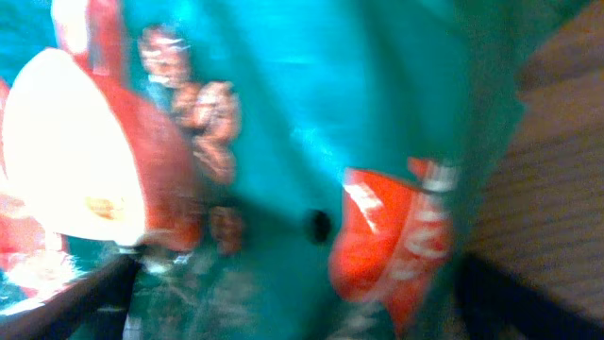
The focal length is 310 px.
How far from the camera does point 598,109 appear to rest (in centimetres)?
8.8

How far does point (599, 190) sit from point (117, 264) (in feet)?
0.434

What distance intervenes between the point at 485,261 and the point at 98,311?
0.099 metres

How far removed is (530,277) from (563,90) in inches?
2.24

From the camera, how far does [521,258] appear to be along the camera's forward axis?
0.091 meters

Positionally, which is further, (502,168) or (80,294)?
(502,168)

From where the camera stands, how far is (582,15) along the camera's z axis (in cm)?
9.2

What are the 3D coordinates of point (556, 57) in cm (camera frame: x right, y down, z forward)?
(7.9, -3.4, 9.3)

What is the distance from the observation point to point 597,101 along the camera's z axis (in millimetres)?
88

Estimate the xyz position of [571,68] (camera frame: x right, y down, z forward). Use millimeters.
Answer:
(82, -30, 91)

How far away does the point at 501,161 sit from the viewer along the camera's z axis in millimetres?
96

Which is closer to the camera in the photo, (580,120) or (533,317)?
(533,317)

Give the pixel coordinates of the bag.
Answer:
(378,123)

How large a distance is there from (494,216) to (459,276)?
0.071 feet

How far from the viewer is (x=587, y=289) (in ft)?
0.278

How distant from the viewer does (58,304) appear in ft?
0.195

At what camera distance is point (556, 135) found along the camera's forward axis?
0.298 ft

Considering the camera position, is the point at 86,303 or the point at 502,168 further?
the point at 502,168
